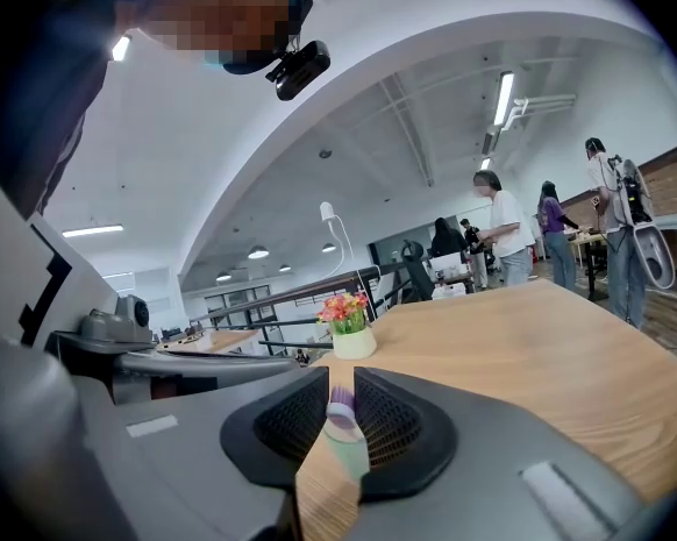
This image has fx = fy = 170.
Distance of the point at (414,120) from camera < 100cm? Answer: nope
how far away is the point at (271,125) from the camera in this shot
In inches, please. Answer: roughly 43.6in
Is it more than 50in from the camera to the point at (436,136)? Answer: yep
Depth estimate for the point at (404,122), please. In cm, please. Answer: roughly 248.1cm
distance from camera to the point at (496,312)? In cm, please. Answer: roughly 45.0cm
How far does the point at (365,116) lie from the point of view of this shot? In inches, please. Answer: roughly 92.8in
